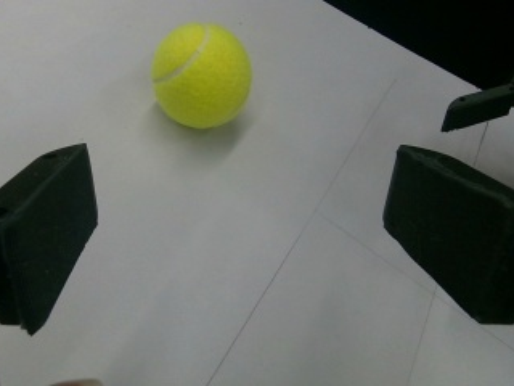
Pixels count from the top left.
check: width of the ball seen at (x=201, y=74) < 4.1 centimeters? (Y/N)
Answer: N
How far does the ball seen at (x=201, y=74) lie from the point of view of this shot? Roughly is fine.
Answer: approximately 0.20 meters
